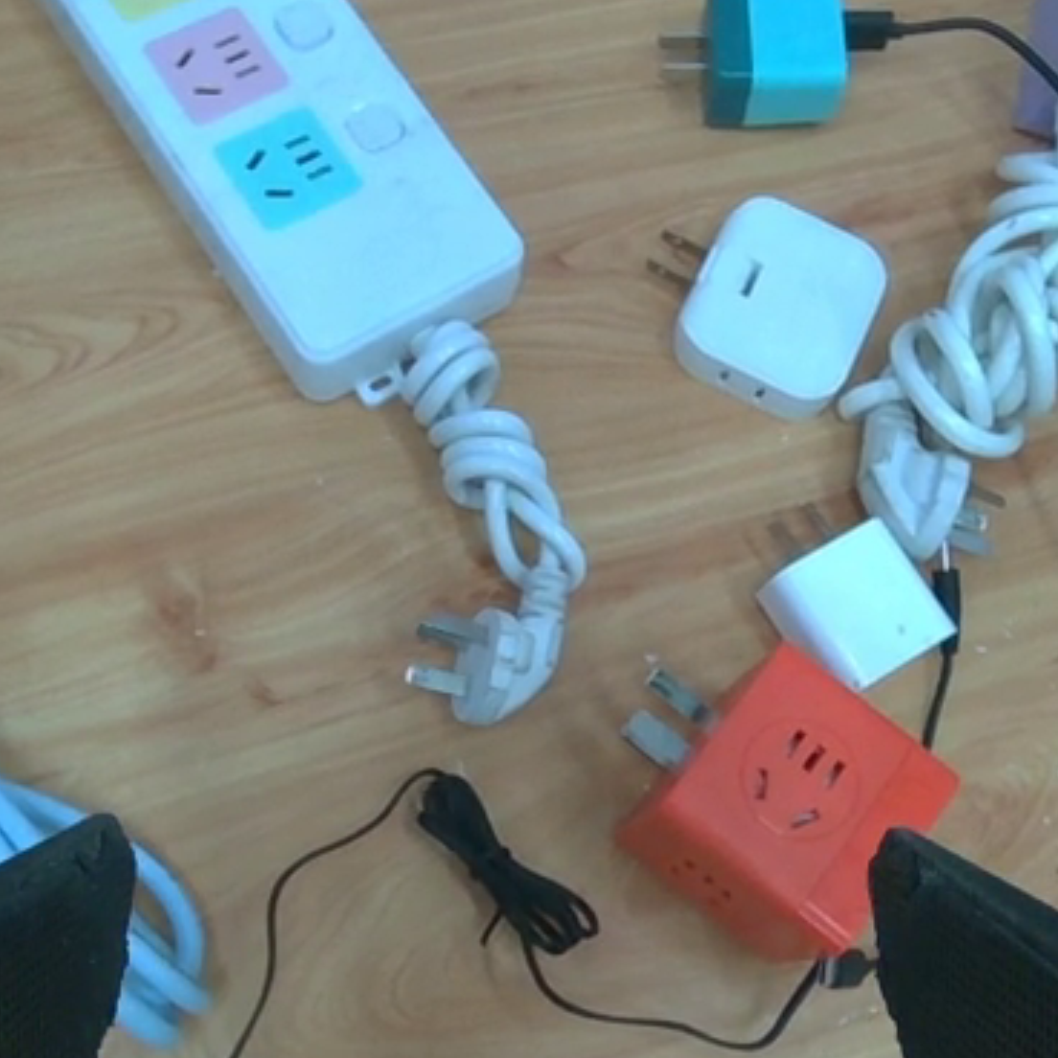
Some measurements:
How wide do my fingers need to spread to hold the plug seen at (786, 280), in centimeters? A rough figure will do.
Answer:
6 centimeters
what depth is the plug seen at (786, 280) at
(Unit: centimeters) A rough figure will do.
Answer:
40 centimeters
